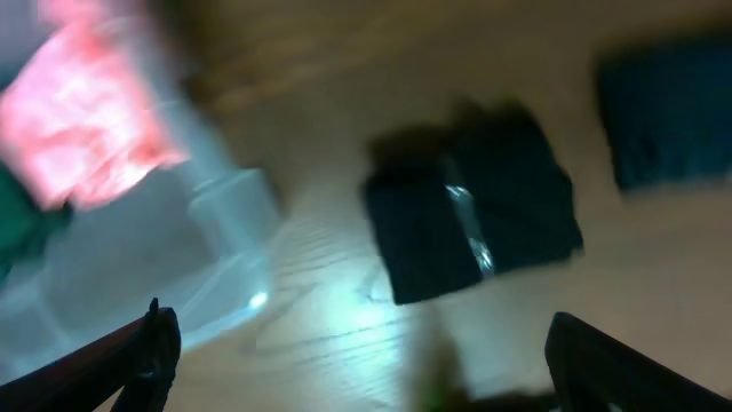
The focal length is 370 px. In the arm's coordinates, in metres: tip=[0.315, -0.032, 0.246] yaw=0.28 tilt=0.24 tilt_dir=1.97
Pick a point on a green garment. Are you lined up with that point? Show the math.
Green garment: pixel (29, 223)
Where the gripper would land: (371, 197)
Gap right in the picture ~ -0.335 m
Gap up in the picture ~ -0.035 m
Picture right, in the arm's axes = (cos(yaw), sin(yaw)) = (cos(0.28), sin(0.28)) = (0.961, 0.276)
Picture up, in the arm's axes = (-sin(yaw), cos(yaw)) = (-0.276, 0.961)
Move = gap right * picture right + gap up * picture up = -0.335 * (0.961, 0.276) + (-0.035) * (-0.276, 0.961) = (-0.312, -0.126) m
Goal = tip + move = (0.315, -0.032) + (-0.312, -0.126) = (0.003, -0.158) m
Distance to move = sqrt((-0.312)**2 + (-0.126)**2) = 0.336 m
Lined up (within 0.02 m)? 0.336 >= 0.02, so no
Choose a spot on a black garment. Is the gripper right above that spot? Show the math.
Black garment: pixel (517, 182)
Where the gripper would land: (371, 197)
Gap right in the picture ~ 0.121 m
Gap up in the picture ~ 0.014 m
Picture right, in the arm's axes = (cos(yaw), sin(yaw)) = (cos(0.28), sin(0.28)) = (0.961, 0.276)
Picture up, in the arm's axes = (-sin(yaw), cos(yaw)) = (-0.276, 0.961)
Move = gap right * picture right + gap up * picture up = 0.121 * (0.961, 0.276) + 0.014 * (-0.276, 0.961) = (0.112, 0.047) m
Goal = tip + move = (0.315, -0.032) + (0.112, 0.047) = (0.427, 0.015) m
Distance to move = sqrt(0.112**2 + 0.047**2) = 0.121 m
Lined up (within 0.02 m)? 0.121 >= 0.02, so no
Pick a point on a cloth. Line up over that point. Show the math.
Cloth: pixel (665, 84)
Where the gripper would land: (371, 197)
Gap right in the picture ~ 0.233 m
Gap up in the picture ~ 0.093 m
Picture right, in the arm's axes = (cos(yaw), sin(yaw)) = (cos(0.28), sin(0.28)) = (0.961, 0.276)
Picture up, in the arm's axes = (-sin(yaw), cos(yaw)) = (-0.276, 0.961)
Move = gap right * picture right + gap up * picture up = 0.233 * (0.961, 0.276) + 0.093 * (-0.276, 0.961) = (0.198, 0.154) m
Goal = tip + move = (0.315, -0.032) + (0.198, 0.154) = (0.513, 0.122) m
Distance to move = sqrt(0.198**2 + 0.154**2) = 0.251 m
Lined up already (within 0.02 m)? 0.251 >= 0.02, so no
